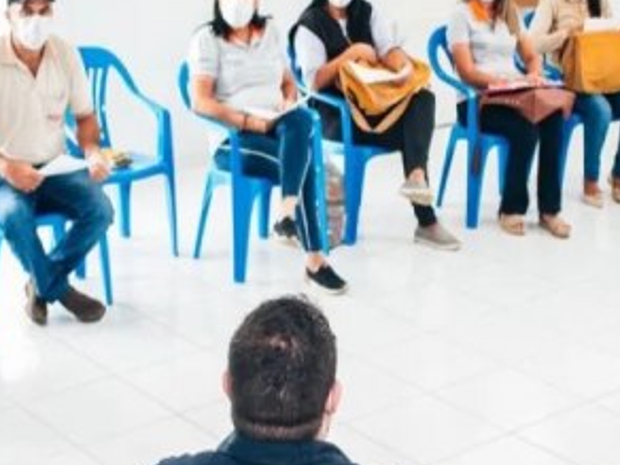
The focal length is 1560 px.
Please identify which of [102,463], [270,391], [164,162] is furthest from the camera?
[164,162]

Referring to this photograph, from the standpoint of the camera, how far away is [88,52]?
648cm

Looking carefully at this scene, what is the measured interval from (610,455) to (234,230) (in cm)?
189

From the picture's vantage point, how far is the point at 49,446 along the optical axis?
4749mm

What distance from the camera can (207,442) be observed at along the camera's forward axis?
481 centimetres

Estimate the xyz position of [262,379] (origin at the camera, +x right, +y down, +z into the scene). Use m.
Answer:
(-0.08, 0.23, 2.45)

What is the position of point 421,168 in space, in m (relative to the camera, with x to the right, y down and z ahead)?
(0.47, -0.27, 6.57)

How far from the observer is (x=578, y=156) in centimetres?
804

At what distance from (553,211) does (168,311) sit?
6.49 ft

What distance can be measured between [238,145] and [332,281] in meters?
0.65

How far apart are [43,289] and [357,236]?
1622mm

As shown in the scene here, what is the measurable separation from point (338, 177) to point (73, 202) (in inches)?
53.0

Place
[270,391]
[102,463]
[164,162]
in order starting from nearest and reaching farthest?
1. [270,391]
2. [102,463]
3. [164,162]

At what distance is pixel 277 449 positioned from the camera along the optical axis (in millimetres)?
2397

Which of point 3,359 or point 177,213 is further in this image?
point 177,213

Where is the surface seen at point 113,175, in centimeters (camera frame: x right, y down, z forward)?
(-74, -22, 588)

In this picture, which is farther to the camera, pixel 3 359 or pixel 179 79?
pixel 179 79

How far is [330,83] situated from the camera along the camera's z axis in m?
6.58

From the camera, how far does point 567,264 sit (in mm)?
6485

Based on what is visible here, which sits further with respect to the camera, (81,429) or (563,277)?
(563,277)

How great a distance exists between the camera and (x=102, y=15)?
709 cm

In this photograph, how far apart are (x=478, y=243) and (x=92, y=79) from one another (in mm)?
1788

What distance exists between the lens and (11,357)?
17.8 ft
